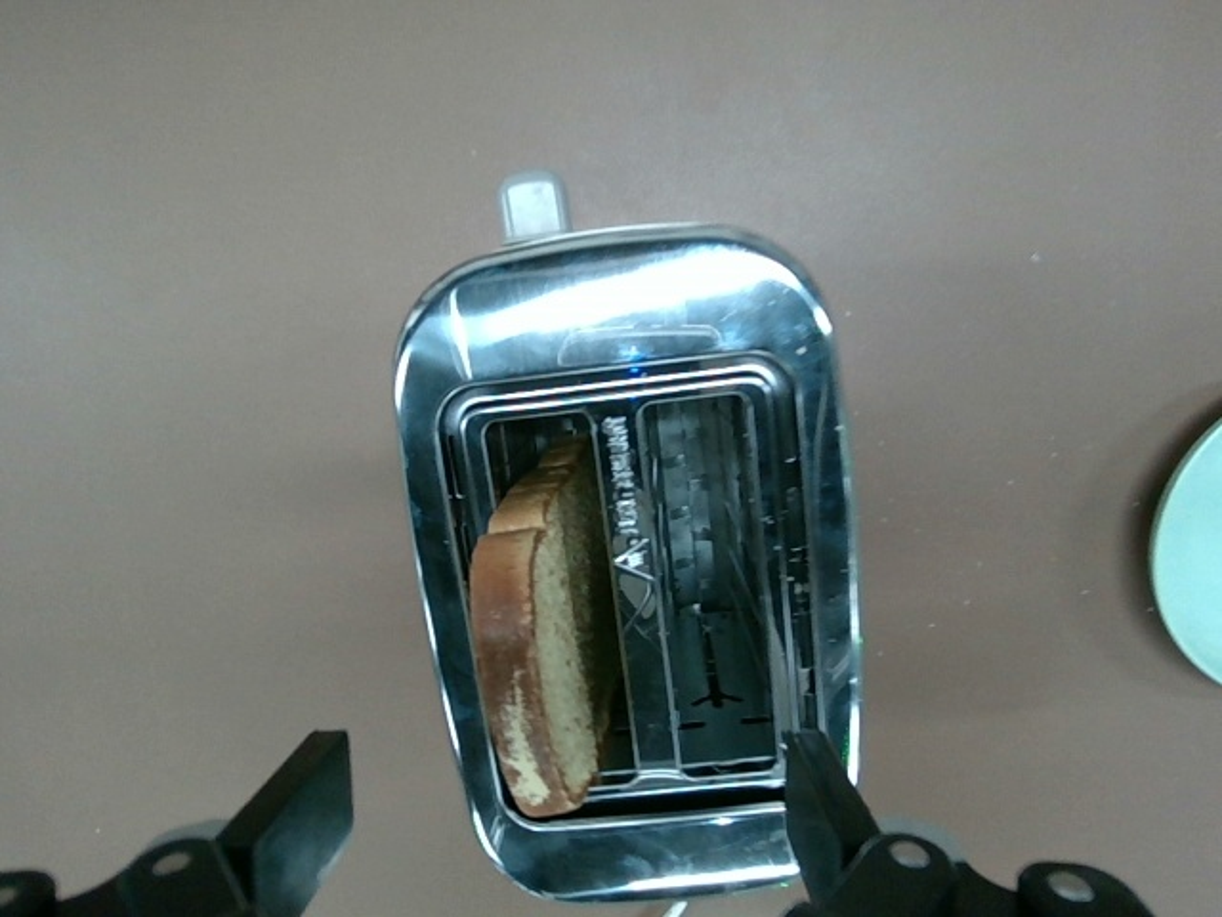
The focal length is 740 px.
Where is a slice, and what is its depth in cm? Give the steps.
Pixel: (541, 577)
Opposite edges: (525, 475), (565, 811)
Span in pixels = √((565 - 525)² + (811 - 475)²) = 338 px
Actual span ≈ 11.3 cm
Distance = focal length · actual span / span in pixels = 740 · 11.3 / 338 = 24.7 cm
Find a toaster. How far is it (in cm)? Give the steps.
Pixel: (673, 344)
Opposite edges: (418, 559), (850, 506)
Span in pixels = √((850 - 418)² + (559 - 506)²) = 435 px
Actual span ≈ 14.8 cm
Distance = focal length · actual span / span in pixels = 740 · 14.8 / 435 = 25.2 cm
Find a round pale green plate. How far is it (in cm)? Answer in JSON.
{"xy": [1186, 543], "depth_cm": 42.0}
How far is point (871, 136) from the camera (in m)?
0.393
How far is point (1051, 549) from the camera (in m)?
0.434
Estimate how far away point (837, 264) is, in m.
0.407
